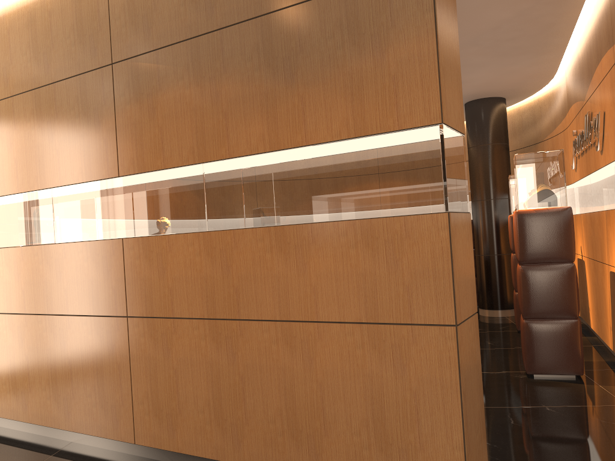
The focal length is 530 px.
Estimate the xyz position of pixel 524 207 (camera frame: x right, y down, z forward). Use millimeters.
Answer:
(1933, -206, 4755)

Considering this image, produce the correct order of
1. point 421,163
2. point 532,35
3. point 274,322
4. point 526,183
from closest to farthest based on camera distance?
1. point 421,163
2. point 274,322
3. point 526,183
4. point 532,35

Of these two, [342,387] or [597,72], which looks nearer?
[342,387]

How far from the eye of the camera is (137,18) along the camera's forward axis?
133 inches

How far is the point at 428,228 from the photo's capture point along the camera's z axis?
2458 mm

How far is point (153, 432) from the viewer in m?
3.38

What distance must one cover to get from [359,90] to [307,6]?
0.55m

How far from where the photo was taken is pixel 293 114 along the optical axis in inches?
111

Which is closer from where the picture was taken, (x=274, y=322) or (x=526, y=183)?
(x=274, y=322)

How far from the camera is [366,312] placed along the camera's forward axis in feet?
8.61

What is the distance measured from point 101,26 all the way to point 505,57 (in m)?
4.55

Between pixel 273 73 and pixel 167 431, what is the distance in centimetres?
226

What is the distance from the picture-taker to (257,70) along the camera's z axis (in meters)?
2.92

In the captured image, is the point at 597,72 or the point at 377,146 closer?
the point at 377,146

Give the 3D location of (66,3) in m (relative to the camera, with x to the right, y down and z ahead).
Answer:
(-1.69, -1.58, 3.72)

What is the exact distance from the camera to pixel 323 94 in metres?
2.72

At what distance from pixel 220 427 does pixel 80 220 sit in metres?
1.73

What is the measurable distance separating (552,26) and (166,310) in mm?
4611

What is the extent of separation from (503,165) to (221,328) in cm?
623

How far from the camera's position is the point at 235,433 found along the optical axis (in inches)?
120

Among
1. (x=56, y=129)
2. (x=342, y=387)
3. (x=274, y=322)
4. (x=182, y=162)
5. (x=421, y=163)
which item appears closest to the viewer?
(x=421, y=163)

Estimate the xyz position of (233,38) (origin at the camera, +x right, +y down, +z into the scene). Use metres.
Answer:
(-0.42, -1.08, 3.00)

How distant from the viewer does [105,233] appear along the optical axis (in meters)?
3.58
